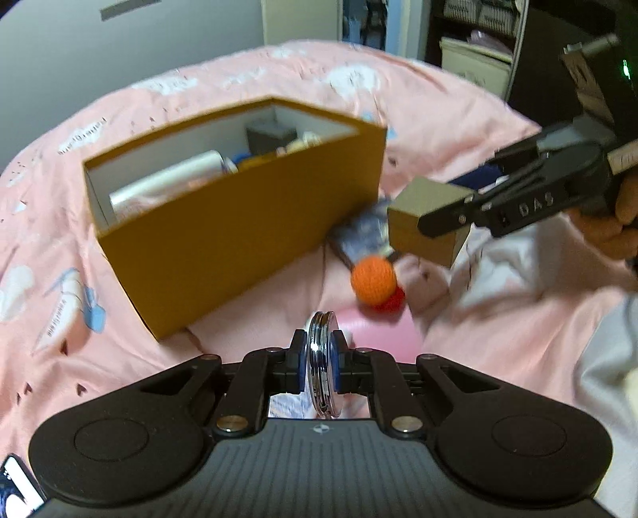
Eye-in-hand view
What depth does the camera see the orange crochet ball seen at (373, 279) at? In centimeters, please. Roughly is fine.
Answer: Approximately 26 centimeters
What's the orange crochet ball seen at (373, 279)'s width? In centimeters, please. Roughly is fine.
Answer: Approximately 4 centimeters
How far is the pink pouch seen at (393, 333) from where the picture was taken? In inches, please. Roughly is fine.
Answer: Approximately 11 inches
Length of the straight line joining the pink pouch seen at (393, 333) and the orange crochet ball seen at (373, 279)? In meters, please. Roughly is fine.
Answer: Approximately 0.06 meters
